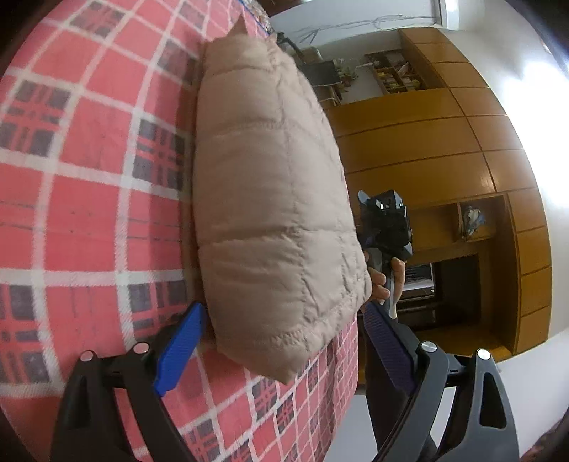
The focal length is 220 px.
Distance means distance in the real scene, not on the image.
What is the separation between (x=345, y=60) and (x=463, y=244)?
8.707 feet

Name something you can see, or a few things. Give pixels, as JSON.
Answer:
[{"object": "plaid bed", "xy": [82, 199]}, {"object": "folded beige quilted jacket", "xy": [270, 199]}]

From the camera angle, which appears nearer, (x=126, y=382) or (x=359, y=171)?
(x=126, y=382)

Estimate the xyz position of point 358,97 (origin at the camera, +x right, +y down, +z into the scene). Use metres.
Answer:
(0.948, -1.844, 2.240)

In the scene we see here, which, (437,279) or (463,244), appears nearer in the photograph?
(463,244)

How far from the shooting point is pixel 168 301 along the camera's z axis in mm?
109

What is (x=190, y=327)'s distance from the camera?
0.339ft

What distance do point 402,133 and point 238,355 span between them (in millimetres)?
1963

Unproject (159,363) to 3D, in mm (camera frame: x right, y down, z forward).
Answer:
(-52, 51, 70)

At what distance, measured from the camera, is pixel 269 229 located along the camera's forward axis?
0.368ft

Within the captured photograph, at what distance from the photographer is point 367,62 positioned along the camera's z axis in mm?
2020

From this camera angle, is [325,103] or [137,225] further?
[325,103]

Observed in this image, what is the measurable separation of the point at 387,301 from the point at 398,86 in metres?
2.78

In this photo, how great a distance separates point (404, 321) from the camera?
2829mm

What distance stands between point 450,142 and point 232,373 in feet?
6.67

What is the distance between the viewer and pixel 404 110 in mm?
1470

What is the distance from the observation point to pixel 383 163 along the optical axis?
5.104ft

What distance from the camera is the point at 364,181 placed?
161.9cm
